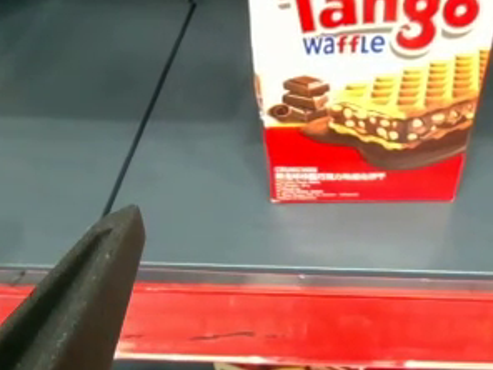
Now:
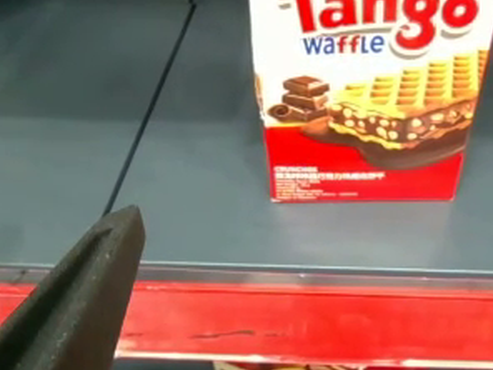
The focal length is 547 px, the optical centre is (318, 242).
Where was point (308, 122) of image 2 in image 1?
[309, 122]
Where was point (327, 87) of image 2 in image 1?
[327, 87]
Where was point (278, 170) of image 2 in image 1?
[279, 171]
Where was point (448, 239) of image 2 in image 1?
[449, 240]
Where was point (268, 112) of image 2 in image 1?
[268, 112]
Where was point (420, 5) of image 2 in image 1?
[421, 5]
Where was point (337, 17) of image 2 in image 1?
[337, 17]
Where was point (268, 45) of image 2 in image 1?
[268, 45]
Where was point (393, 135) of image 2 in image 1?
[394, 136]
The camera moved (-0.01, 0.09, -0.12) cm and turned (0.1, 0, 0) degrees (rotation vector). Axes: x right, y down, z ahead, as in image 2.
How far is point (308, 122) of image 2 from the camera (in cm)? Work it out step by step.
Match in image 1: (309, 122)
Lens distortion: small
Corrected for the turn = (309, 122) rotated by (-0.1, 0, 0) degrees = (309, 123)
Parallax in x = 309 - 308 = 1 px, too small to triangulate
Depth ≈ 25.1 cm
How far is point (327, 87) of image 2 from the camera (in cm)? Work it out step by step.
Match in image 1: (327, 87)
Lens distortion: small
Corrected for the turn = (327, 87) rotated by (-0.1, 0, 0) degrees = (327, 88)
Parallax in y = 88 - 87 = 1 px, too small to triangulate
Depth ≈ 23.9 cm
